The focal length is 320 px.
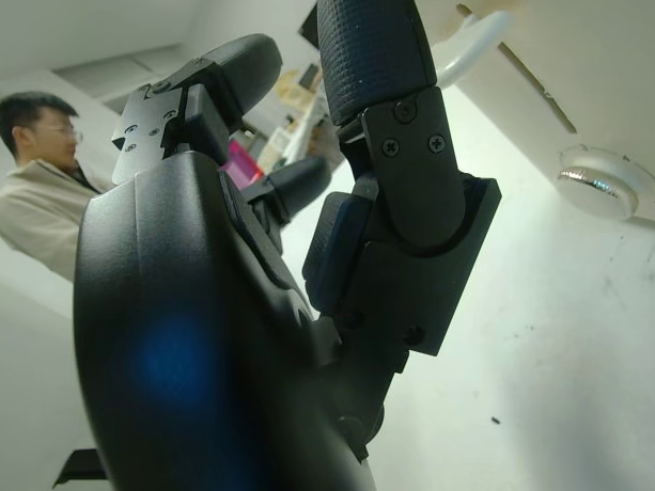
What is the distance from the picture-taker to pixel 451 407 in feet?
0.615

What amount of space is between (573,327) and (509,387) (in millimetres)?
43

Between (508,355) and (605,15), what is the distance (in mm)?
156

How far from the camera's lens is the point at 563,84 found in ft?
0.338

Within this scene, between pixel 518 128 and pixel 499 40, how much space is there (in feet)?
0.215

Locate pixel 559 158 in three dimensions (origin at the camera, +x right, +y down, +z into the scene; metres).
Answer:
(0.103, -0.039, 0.142)

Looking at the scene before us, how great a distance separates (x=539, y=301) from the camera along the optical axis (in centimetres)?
17.5

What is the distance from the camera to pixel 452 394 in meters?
0.191

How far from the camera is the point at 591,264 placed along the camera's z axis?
0.161 m

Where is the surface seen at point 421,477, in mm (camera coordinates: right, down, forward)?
(52, 130, 181)

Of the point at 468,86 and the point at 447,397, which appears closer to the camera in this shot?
the point at 468,86

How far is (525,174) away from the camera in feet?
0.746

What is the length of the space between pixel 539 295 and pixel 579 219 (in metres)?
0.048

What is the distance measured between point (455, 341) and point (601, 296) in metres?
0.082

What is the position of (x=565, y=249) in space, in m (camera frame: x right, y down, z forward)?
(0.130, 0.002, 0.177)

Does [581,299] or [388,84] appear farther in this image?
[581,299]

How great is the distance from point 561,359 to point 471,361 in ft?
0.160

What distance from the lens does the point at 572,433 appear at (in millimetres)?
134

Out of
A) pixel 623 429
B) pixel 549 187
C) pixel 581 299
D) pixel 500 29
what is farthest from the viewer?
pixel 549 187

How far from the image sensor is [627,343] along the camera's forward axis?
0.133 metres

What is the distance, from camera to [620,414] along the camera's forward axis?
0.407 feet

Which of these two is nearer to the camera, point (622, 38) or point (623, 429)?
point (622, 38)

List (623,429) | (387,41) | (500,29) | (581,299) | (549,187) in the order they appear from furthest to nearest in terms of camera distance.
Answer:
(549,187) → (581,299) → (623,429) → (500,29) → (387,41)
